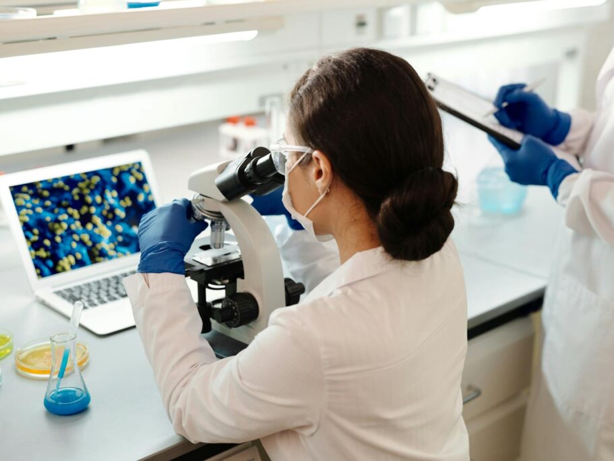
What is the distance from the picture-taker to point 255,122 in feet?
7.69

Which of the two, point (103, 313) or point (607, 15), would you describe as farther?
point (607, 15)

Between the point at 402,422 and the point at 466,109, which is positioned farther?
the point at 466,109

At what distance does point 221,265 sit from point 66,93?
0.73 metres

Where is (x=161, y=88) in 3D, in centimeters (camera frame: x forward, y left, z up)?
(199, 40, 39)

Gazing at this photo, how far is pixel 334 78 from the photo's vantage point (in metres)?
1.07

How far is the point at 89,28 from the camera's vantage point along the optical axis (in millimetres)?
1314

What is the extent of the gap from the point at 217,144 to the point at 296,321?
1.44m

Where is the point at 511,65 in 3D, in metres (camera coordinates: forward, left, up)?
(2.73, -0.77, 0.62)

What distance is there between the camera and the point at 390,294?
108 cm

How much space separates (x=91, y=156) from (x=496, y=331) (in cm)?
125

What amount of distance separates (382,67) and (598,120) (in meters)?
1.07

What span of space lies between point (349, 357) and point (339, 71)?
414 millimetres

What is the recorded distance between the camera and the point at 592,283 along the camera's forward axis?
5.75 feet

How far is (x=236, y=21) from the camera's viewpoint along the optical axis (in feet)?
5.22

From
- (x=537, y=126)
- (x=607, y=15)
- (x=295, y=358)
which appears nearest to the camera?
(x=295, y=358)

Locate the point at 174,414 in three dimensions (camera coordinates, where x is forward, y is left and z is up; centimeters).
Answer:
(116, 21, -29)

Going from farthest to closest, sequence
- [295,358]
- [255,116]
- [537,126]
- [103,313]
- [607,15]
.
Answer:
[607,15], [255,116], [537,126], [103,313], [295,358]

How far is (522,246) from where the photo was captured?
2.26 m

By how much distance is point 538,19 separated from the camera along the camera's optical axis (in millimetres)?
2673

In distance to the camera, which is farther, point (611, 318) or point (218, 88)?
point (218, 88)

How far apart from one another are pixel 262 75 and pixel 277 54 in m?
0.09

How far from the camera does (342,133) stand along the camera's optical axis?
41.1 inches
